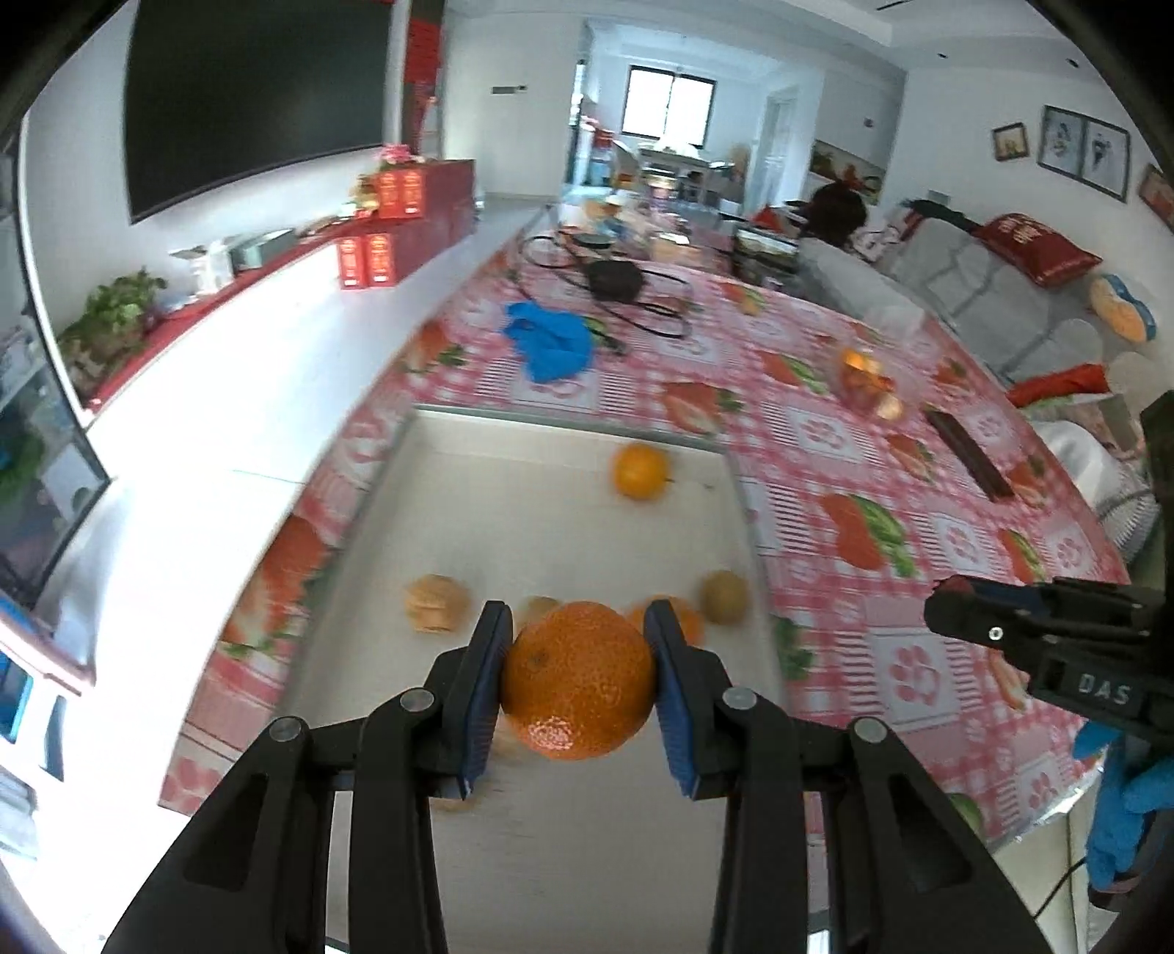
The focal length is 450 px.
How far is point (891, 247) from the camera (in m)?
1.939
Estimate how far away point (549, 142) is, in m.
3.484
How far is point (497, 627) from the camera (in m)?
0.105
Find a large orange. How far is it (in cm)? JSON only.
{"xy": [578, 679], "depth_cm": 8.9}
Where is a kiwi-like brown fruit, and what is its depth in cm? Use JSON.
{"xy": [725, 596], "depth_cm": 21.6}
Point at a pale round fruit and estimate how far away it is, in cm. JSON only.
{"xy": [437, 604], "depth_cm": 19.1}
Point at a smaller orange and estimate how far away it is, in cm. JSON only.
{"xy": [640, 472], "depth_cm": 26.8}
